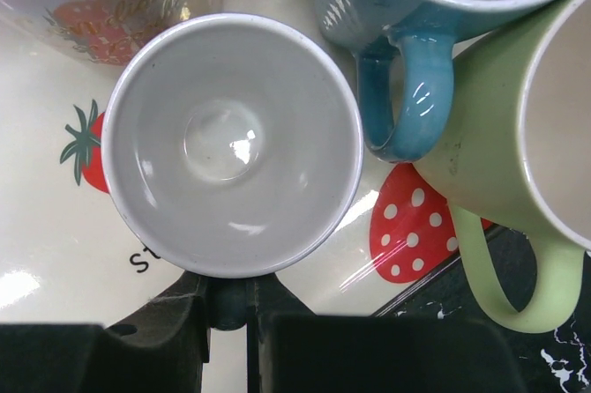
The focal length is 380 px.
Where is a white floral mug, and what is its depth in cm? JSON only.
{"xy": [99, 31], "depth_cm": 12.2}
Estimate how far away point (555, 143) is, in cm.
11.4
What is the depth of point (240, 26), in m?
0.09
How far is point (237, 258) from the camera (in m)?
0.11
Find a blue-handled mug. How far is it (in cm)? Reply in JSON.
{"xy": [382, 28], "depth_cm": 12.3}
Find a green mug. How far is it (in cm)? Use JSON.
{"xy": [522, 165], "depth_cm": 10.3}
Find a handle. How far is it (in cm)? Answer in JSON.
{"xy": [403, 141], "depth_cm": 11.9}
